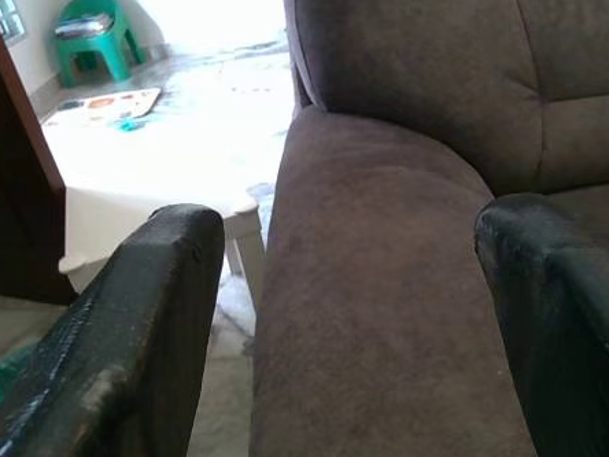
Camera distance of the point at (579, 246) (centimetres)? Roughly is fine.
7
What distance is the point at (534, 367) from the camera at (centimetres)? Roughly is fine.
8
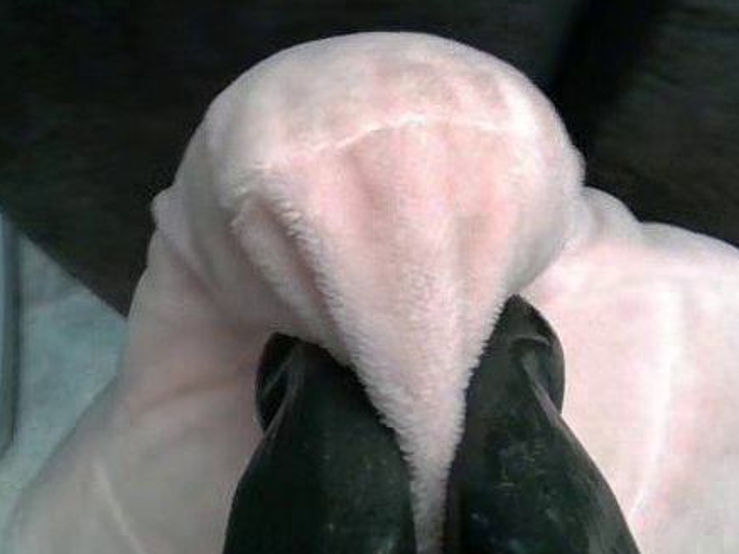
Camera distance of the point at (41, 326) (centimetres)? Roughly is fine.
49
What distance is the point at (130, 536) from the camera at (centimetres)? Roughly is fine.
13
